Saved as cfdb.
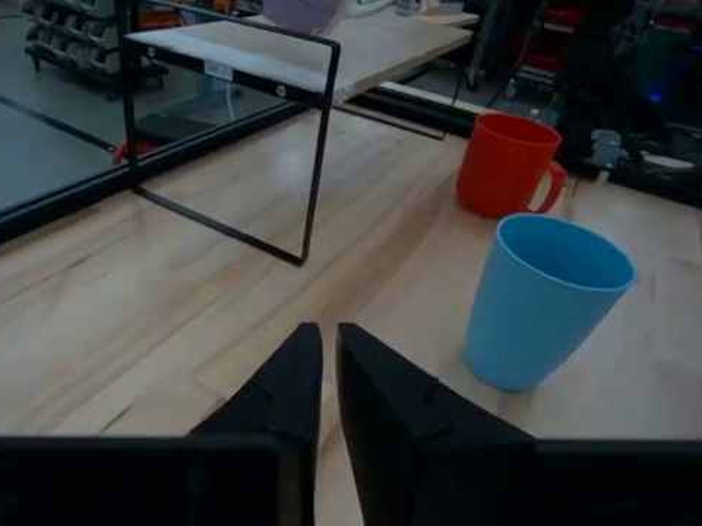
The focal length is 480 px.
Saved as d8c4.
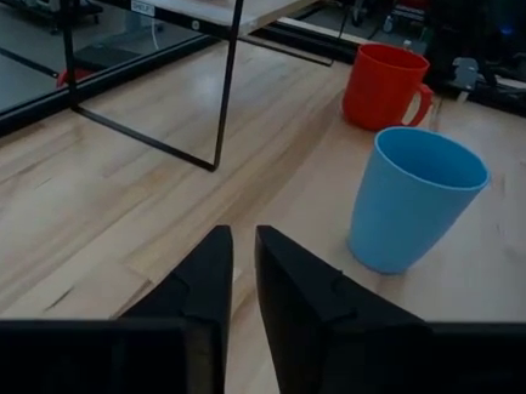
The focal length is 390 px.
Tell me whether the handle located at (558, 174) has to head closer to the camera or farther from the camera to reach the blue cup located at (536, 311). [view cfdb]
Closer
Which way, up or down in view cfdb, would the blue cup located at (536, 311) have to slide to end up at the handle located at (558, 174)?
Up
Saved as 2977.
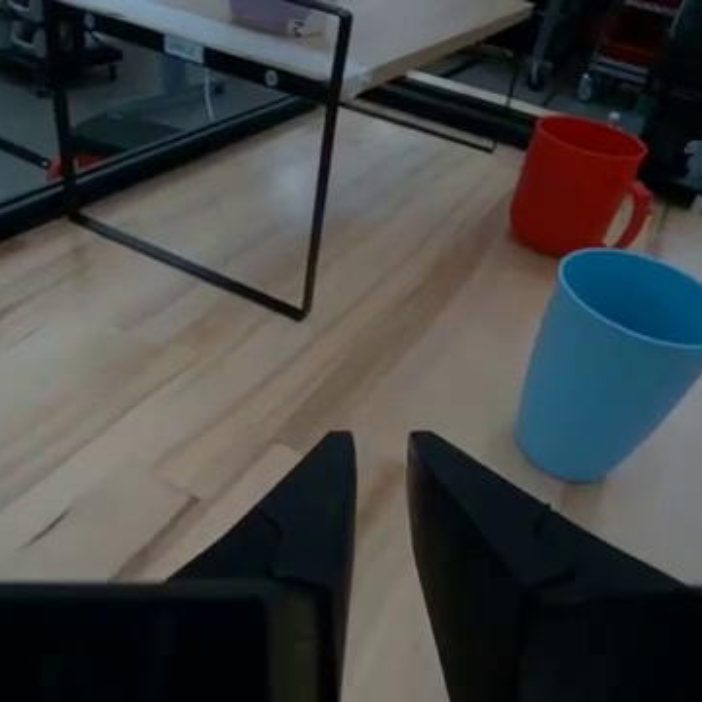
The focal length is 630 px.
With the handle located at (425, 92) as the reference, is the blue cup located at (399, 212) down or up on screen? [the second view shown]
Down
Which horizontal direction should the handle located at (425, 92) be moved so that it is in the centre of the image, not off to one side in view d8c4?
Left
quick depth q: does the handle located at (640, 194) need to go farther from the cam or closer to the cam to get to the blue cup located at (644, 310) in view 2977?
Closer
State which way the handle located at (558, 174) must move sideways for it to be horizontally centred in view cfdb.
Left
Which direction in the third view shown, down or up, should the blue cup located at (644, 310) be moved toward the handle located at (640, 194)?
Up
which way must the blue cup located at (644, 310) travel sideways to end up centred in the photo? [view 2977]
Left
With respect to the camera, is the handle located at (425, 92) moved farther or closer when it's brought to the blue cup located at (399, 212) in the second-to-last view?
Closer
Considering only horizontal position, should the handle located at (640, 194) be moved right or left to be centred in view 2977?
Left
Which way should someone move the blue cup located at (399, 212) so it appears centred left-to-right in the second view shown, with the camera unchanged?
Left
